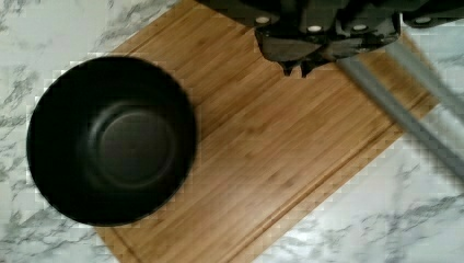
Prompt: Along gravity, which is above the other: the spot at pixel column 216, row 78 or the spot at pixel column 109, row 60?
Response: The spot at pixel column 109, row 60 is higher.

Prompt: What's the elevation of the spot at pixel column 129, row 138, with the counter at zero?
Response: Its height is 2.0 cm.

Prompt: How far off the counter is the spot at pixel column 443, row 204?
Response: Its height is 0.0 cm.

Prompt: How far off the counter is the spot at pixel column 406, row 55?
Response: It's 7.6 cm up.

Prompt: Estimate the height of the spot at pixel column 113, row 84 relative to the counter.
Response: It's 4.7 cm up.

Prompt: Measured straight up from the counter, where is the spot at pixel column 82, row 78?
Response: It's 7.1 cm up.

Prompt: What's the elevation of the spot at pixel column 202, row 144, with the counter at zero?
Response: Its height is 1.6 cm.

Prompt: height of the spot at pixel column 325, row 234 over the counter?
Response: Its height is 0.0 cm.

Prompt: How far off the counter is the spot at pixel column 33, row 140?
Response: Its height is 8.2 cm.

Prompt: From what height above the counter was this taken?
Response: It's 39.6 cm up.

